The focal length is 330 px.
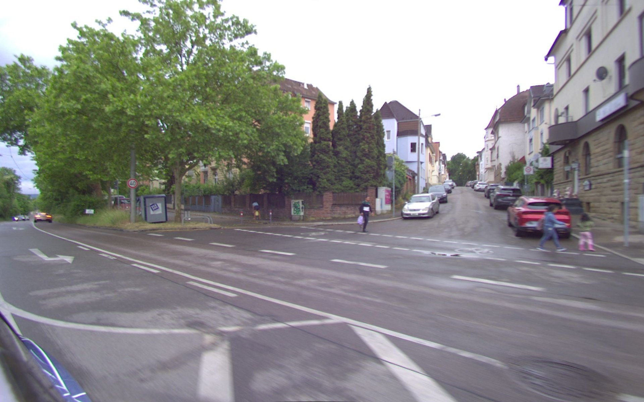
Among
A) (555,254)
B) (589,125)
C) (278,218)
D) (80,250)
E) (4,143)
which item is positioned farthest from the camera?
(4,143)

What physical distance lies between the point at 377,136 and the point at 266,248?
16.0m

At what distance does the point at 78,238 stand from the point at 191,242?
671cm

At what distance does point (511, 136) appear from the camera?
58671 millimetres

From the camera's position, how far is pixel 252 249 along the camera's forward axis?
1083cm

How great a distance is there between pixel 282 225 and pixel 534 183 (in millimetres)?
26844

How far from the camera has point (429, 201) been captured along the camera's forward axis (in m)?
20.9

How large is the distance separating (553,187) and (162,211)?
1143 inches

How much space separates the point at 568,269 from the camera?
23.4 feet

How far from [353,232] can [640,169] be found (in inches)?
460

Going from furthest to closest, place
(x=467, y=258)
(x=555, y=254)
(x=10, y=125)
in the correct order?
(x=10, y=125) → (x=555, y=254) → (x=467, y=258)

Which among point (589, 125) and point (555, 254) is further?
point (589, 125)

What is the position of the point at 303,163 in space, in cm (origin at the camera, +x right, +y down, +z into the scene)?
(-91, -240, 2260)

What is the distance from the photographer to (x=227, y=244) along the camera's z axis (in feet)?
39.7

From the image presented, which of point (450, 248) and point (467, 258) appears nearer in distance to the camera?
point (467, 258)

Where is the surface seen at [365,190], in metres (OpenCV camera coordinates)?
(3.28, -0.64, 22.50)

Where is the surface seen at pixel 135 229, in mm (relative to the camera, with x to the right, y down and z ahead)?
(-10001, 1576, 18442)

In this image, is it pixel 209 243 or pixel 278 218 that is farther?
pixel 278 218

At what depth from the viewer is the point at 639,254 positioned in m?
9.27

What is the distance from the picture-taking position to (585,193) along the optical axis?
18.9 meters

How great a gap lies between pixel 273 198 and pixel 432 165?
54.7m

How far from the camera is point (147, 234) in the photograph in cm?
1666

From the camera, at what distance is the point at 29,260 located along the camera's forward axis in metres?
9.14
